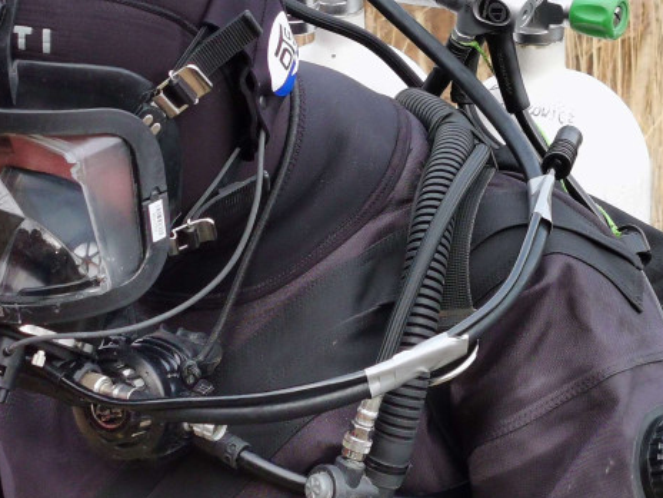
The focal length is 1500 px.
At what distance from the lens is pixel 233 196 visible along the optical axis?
1.49m

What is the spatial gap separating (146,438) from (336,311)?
9.0 inches

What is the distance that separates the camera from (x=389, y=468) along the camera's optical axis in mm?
1371

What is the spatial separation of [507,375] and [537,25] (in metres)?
0.90

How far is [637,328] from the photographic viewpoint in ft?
4.84

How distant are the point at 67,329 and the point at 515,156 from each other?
20.5 inches

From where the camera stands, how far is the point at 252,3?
1519 millimetres

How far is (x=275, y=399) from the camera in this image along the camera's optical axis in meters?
1.37

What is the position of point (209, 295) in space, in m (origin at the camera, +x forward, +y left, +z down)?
(1.54, 0.12, 0.05)

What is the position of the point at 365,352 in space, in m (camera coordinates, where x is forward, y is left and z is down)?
(1.50, -0.03, 0.10)

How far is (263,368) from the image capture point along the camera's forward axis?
1.51 metres

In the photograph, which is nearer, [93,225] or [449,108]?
[93,225]

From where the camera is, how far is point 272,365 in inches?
59.3

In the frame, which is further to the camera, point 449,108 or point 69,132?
point 449,108

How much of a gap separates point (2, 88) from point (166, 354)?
29 centimetres

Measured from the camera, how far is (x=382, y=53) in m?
1.81

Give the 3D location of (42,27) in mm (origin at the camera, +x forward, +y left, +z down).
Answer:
(1426, 269, -205)

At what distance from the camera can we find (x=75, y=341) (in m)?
1.42

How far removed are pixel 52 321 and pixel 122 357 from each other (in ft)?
0.24

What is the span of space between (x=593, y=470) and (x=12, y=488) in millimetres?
638
